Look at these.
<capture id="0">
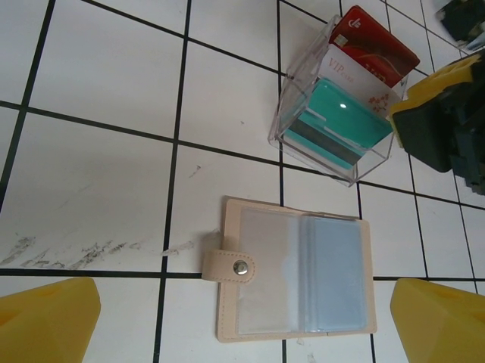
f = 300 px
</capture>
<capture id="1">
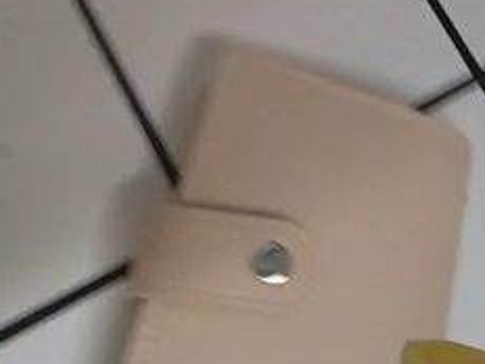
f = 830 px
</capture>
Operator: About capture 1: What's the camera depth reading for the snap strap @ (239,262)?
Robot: 21.3 centimeters
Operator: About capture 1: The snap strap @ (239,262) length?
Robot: 4.4 centimeters
